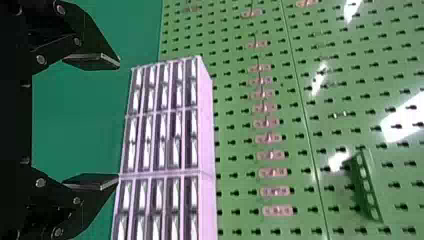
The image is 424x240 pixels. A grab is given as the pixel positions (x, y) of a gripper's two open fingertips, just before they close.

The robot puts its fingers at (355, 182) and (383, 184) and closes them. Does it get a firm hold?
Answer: Yes

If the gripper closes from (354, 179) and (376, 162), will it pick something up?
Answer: Yes

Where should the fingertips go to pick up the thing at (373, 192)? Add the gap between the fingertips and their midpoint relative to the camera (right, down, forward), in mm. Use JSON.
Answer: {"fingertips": [[353, 187], [385, 186]], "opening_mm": 66, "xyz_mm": [371, 154, 507]}

